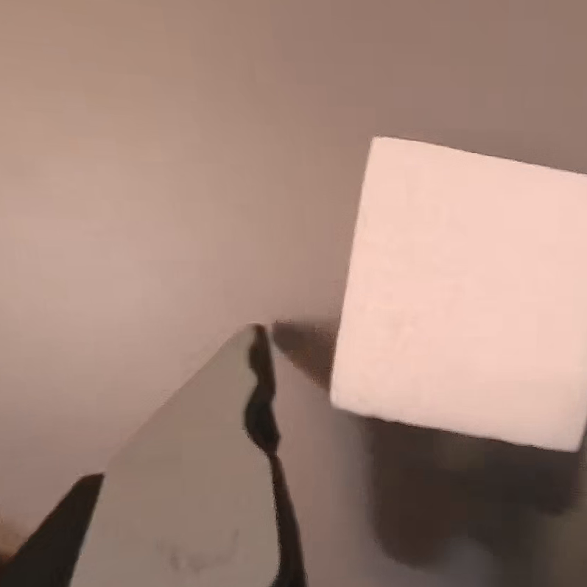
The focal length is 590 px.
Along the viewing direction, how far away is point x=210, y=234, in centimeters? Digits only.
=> 16.6
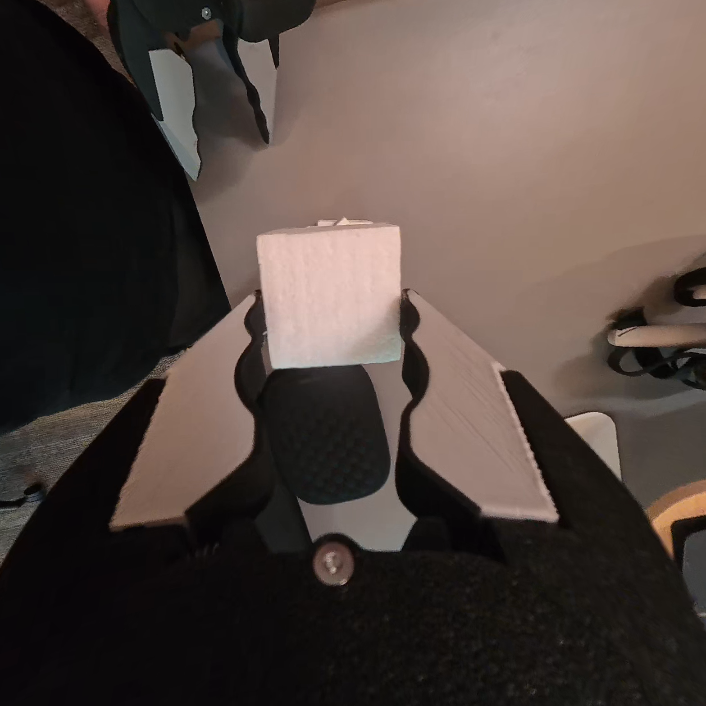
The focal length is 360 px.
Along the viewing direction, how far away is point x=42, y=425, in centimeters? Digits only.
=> 129.3
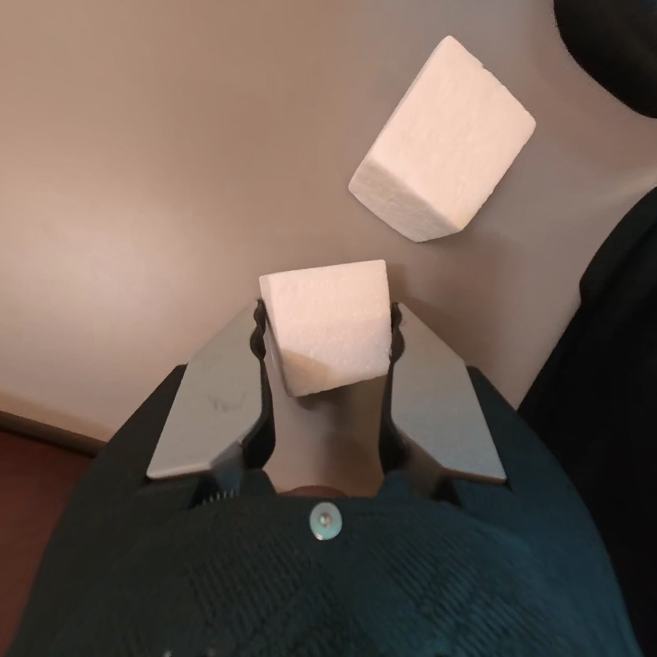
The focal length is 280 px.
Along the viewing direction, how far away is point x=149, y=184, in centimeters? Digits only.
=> 13.6
